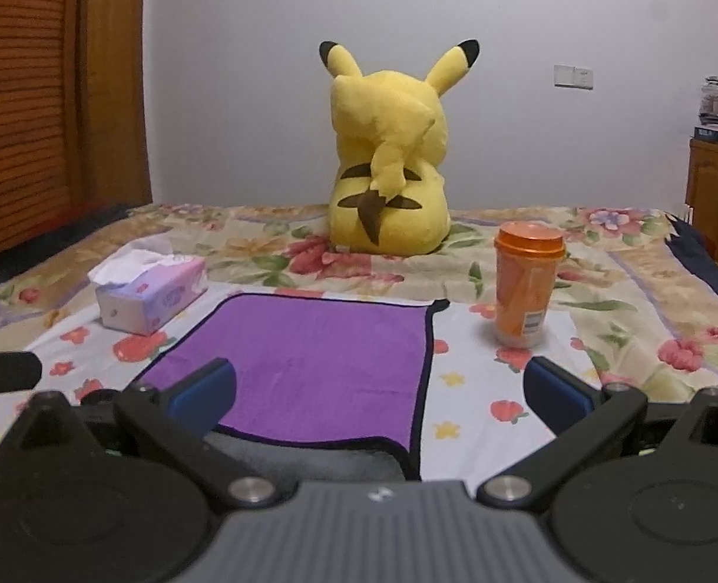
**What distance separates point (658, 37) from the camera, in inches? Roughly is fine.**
49

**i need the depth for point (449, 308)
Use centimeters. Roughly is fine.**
57

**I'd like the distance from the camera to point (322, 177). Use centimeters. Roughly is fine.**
178

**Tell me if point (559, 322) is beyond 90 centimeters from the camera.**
no

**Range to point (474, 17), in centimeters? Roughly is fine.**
140

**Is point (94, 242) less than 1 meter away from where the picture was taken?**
yes

